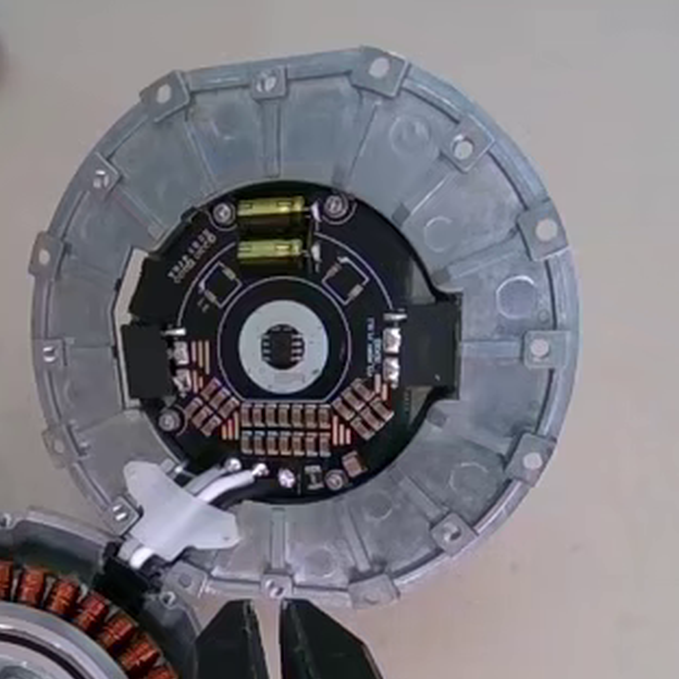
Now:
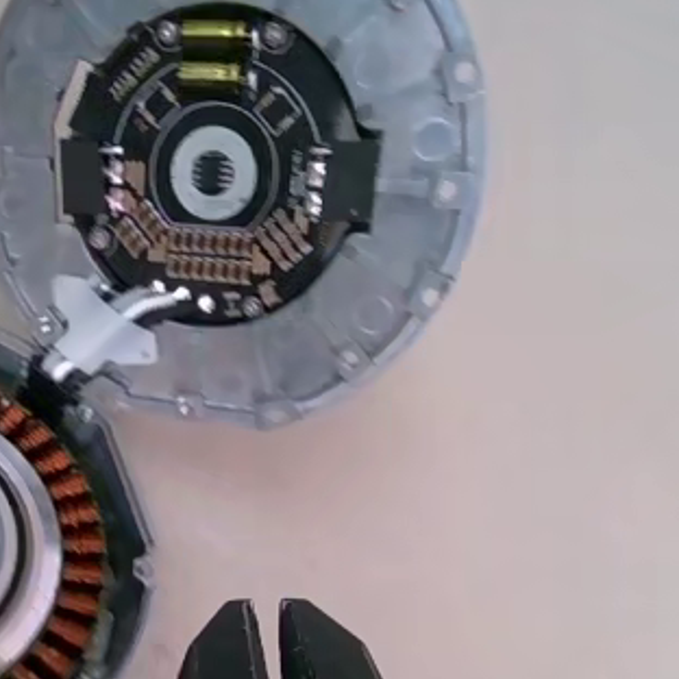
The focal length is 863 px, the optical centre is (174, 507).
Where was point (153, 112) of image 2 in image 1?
[214, 291]
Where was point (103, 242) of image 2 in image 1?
[173, 424]
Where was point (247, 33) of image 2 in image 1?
[306, 208]
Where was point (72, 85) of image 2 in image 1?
[129, 273]
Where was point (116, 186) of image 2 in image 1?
[182, 367]
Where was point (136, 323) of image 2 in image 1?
[213, 505]
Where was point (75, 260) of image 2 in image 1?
[145, 444]
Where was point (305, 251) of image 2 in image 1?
[387, 418]
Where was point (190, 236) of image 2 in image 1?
[263, 411]
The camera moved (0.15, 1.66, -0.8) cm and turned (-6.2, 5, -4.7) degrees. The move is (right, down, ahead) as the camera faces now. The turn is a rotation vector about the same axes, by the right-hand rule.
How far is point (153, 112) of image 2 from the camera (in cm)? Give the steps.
In image 1: (214, 291)
Lens distortion: small
With the camera's turn undone = (214, 291) rotated by (6.2, -5, 4.7) degrees = (161, 190)
Shift in y = 190 - 112 = 78 px
Pixels from centre = 190 - 507 = -317 px
Depth = (focal length × move down - pixels from centre × move ahead) / shift = (863 × 1.66 - (-317) × (-0.8)) / 78 = (1432.58 - 253.6) / 78 = 1178.98 / 78 = 15.1 cm
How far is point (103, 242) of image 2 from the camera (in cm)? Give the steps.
In image 1: (173, 424)
Lens distortion: small
With the camera's turn undone = (173, 424) rotated by (6.2, -5, 4.7) degrees = (108, 325)
Shift in y = 325 - 242 = 83 px
Pixels from centre = 325 - 507 = -182 px
Depth = (focal length × move down - pixels from centre × move ahead) / shift = (863 × 1.66 - (-182) × (-0.8)) / 83 = (1432.58 - 145.6) / 83 = 1286.98 / 83 = 15.5 cm
